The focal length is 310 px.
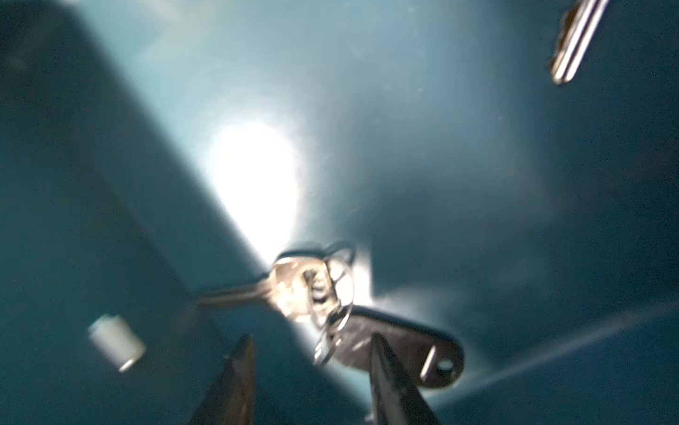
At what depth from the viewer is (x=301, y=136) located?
0.324 ft

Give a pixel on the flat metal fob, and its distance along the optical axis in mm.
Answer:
(405, 347), 121 mm

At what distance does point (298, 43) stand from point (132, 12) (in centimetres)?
5.1

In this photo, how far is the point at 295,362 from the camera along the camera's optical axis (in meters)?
0.13

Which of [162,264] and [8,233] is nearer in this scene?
[8,233]

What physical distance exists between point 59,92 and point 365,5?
0.10 m

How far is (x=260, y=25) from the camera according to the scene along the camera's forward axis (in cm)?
8.7

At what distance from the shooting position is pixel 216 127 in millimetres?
97

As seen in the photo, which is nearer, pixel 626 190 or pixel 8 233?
pixel 8 233

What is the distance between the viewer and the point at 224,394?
0.243 feet

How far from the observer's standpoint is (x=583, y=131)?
101mm

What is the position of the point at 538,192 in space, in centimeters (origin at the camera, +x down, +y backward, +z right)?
(-0.7, -10.8, 6.2)

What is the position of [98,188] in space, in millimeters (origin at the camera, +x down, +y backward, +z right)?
(-8, -100, -85)

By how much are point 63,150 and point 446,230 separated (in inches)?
5.19

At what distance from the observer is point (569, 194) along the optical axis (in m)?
0.11

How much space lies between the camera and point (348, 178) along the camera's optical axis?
0.10 metres

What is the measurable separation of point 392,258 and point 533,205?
47 millimetres

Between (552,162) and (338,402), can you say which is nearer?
(552,162)
